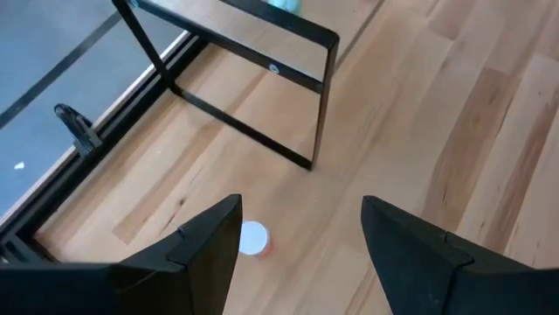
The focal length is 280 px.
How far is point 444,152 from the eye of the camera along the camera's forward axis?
308 millimetres

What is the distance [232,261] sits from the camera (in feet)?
0.30

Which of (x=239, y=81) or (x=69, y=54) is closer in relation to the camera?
(x=239, y=81)

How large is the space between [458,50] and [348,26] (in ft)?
0.83

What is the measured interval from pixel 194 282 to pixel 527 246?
33.3 cm

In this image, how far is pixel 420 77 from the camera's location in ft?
1.13

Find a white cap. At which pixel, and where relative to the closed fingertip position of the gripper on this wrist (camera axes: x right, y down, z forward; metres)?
(253,238), offset (-0.032, 0.043, 0.115)

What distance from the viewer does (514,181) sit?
29.1 centimetres

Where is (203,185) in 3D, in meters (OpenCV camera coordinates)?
(-0.085, 0.028, 0.311)

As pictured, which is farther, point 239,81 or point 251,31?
point 239,81

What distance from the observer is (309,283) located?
268 millimetres

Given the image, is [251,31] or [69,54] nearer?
[251,31]

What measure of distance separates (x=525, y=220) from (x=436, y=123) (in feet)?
0.42

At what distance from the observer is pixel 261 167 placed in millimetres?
314

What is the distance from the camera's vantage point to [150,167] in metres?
0.32

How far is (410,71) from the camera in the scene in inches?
13.74

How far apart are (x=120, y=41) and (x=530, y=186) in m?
1.80

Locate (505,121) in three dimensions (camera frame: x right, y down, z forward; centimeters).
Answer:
(25.4, -4.4, 31.7)
